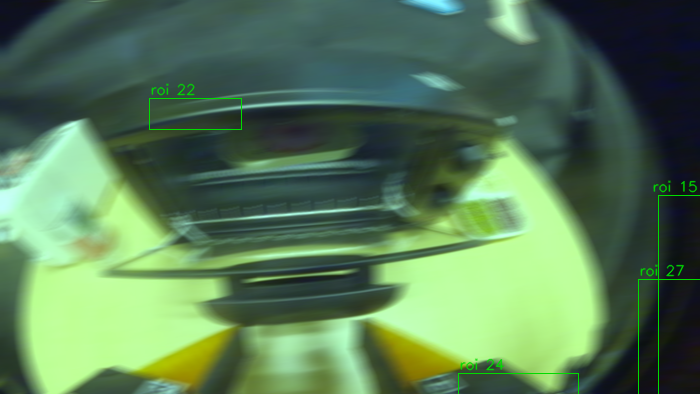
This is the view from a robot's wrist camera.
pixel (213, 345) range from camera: 9.1 cm.
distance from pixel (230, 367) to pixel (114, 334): 21.4 cm.
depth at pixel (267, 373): 15.6 cm.
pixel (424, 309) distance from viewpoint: 22.5 cm.
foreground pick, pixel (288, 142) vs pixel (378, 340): Pixel (378, 340).
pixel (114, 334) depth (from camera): 12.7 cm.
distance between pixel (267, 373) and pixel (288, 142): 28.3 cm.
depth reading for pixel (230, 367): 8.1 cm.
